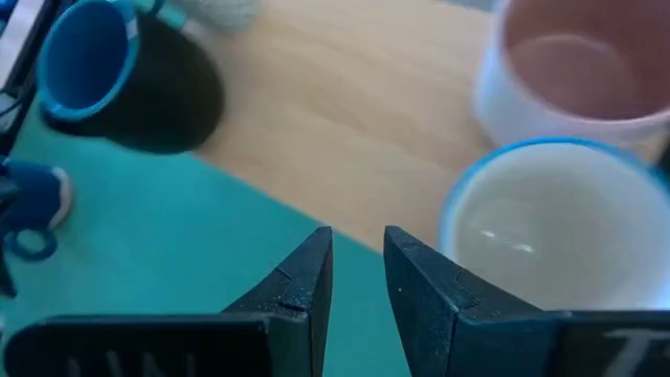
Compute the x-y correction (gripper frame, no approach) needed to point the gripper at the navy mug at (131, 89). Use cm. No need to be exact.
Left 14 cm, then up 4 cm.
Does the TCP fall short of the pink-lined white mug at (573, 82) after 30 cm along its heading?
No.
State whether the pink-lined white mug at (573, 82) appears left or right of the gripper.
Right.
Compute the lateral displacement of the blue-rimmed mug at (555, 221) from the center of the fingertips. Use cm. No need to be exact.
Right 9 cm.
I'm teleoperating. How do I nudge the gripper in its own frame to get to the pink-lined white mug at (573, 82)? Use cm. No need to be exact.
Right 15 cm, then up 4 cm, then forward 14 cm.
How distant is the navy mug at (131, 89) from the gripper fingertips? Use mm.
188 mm.
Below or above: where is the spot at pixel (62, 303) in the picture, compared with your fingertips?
Below.
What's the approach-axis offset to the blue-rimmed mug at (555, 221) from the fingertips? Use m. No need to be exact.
0.04 m.
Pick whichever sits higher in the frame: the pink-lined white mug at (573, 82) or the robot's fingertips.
The pink-lined white mug at (573, 82).
